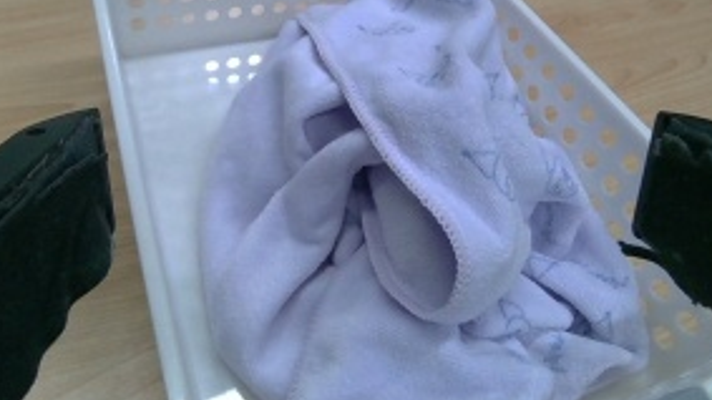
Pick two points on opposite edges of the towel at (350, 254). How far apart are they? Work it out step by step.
True span ~ 16.0 cm
Endpoints: (209, 328), (557, 146)
Span in the image = sqrt((557 - 209)**2 + (328 - 146)**2) = 393 px
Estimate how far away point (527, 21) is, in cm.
28.2
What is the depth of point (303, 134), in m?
0.234
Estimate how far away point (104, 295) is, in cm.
23.2
